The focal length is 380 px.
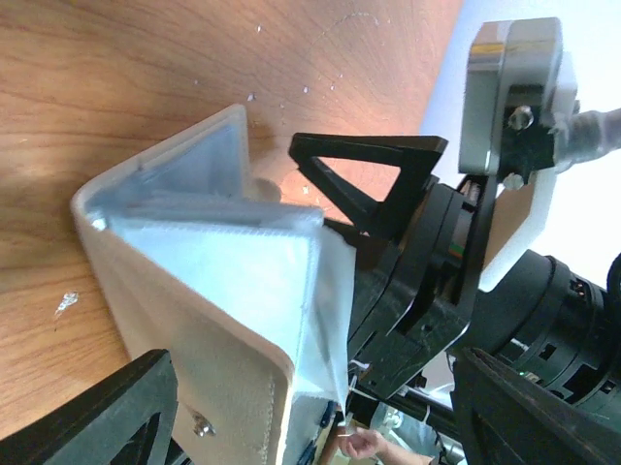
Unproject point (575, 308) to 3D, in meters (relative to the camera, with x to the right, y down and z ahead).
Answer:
(0.100, 0.028, 0.140)

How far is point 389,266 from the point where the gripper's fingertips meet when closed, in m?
0.04

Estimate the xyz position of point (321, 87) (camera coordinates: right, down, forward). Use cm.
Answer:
(0.9, -9.0, 23.4)

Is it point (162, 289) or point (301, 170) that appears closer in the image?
point (162, 289)

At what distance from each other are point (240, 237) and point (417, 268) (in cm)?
5.7

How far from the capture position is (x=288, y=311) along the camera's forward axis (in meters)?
0.12

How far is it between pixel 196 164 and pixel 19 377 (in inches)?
3.45

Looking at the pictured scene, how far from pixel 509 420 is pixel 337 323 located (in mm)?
61

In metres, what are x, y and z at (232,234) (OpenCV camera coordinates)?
(-0.021, 0.000, 0.107)

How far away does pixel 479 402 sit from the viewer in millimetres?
84

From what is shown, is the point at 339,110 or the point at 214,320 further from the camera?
the point at 339,110

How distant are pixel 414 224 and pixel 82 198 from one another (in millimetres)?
106

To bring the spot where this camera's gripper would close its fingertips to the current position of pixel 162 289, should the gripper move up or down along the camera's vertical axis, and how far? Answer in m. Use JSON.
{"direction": "up", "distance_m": 0.022}

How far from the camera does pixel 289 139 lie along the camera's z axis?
218 mm

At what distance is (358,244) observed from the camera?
0.414ft

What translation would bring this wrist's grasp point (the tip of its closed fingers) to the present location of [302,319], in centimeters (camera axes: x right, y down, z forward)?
(-0.3, -0.7, 2.8)

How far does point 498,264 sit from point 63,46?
141mm

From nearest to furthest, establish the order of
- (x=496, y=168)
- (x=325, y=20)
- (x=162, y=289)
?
(x=162, y=289) → (x=496, y=168) → (x=325, y=20)

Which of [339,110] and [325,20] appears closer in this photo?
[325,20]

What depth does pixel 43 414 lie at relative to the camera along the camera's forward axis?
12.1 centimetres

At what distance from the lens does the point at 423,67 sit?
20.78 inches

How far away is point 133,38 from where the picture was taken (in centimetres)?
10.4

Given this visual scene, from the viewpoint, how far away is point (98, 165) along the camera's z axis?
0.11 meters

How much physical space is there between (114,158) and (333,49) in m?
0.17

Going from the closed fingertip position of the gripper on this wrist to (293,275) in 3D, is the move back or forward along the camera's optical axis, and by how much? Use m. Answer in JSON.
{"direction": "forward", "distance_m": 0.019}

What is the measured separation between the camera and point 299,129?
0.738 ft

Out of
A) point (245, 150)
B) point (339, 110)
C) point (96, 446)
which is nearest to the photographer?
point (96, 446)
